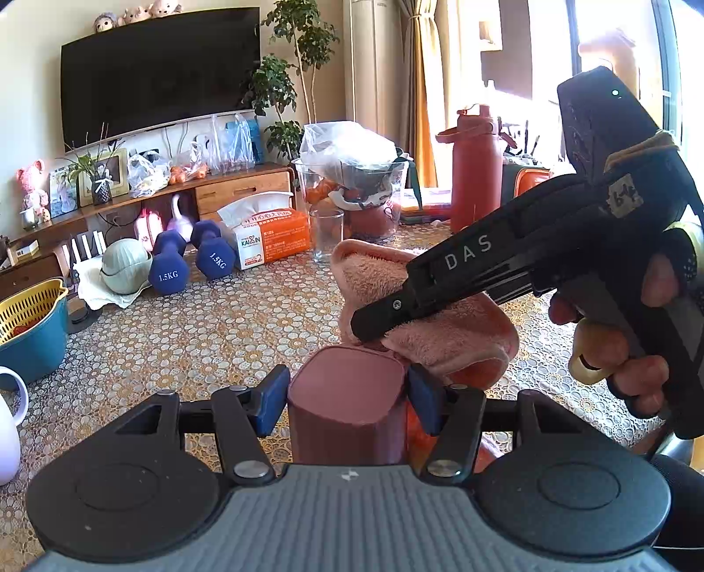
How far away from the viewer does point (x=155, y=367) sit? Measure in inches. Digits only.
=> 12.2
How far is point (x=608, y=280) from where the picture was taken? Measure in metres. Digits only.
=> 0.107
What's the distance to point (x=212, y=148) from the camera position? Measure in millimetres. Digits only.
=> 1584
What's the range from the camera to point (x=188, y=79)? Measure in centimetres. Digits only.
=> 138.6
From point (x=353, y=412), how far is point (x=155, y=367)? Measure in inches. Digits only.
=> 11.4
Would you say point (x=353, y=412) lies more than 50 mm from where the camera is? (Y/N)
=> Y
